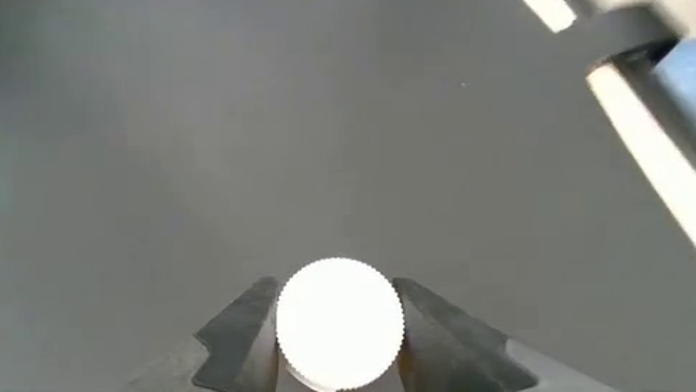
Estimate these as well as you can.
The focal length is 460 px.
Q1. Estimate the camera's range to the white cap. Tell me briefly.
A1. 0.089 metres, roughly.

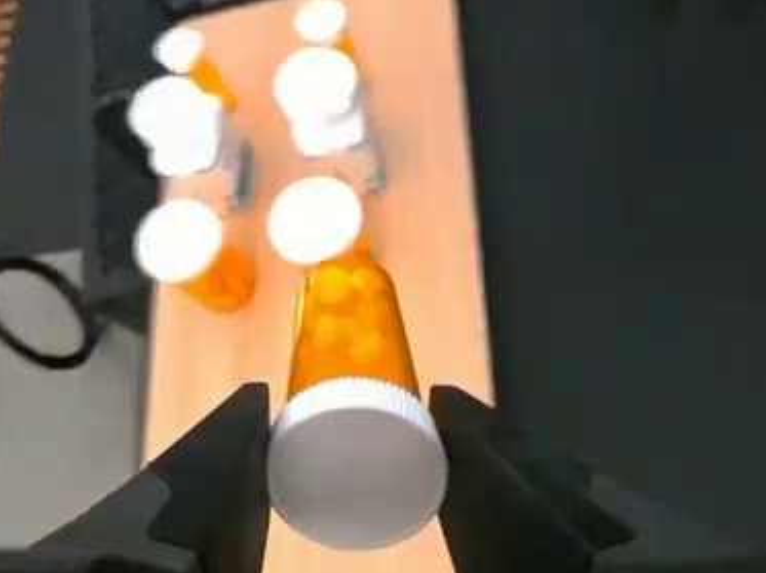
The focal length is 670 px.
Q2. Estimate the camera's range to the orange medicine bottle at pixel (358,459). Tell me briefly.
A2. 0.090 metres, roughly.

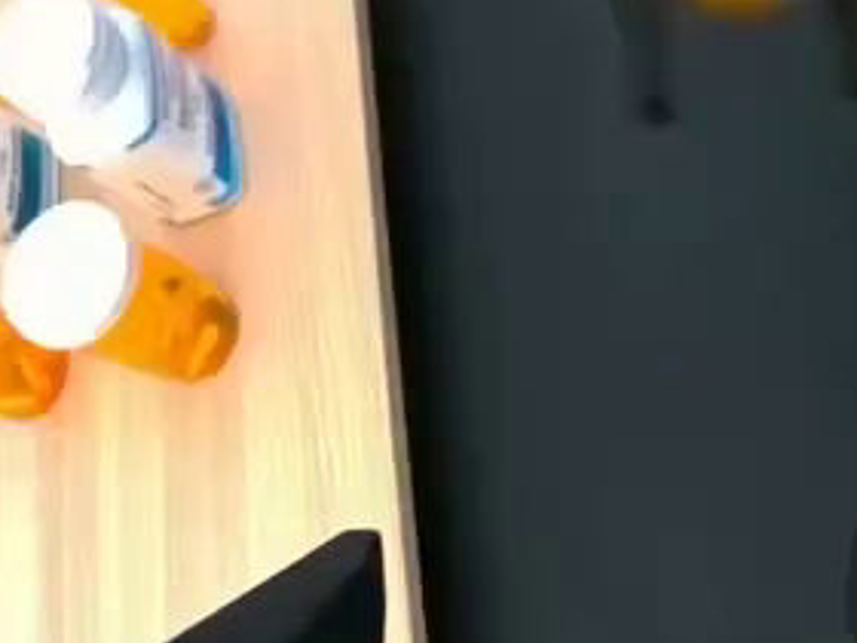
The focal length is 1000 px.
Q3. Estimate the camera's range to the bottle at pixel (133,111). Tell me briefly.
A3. 0.308 metres, roughly.

